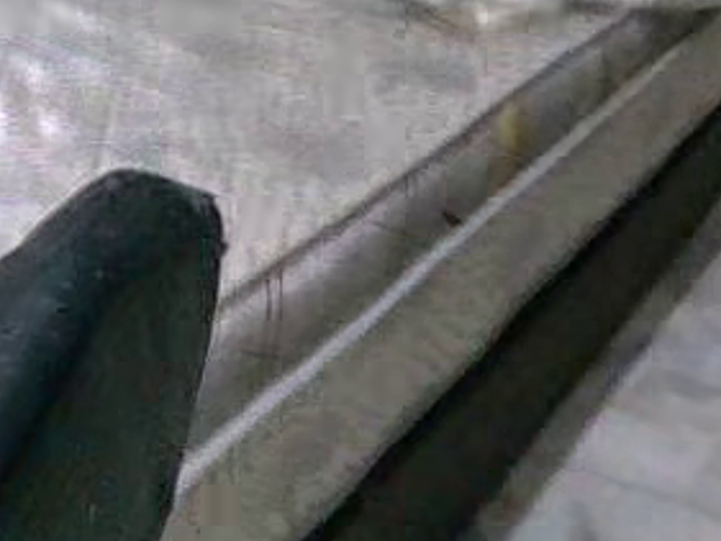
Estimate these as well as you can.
Looking through the camera, the spot at [311, 521] is about 77.3 cm away.
A string stretched from the spot at [50, 396] to the spot at [311, 521] would measure 72.3 cm.
The z-distance from the camera to the spot at [547, 296] is 102.2 cm.
The spot at [604, 65] appears at a camera distance of 94.5 cm.
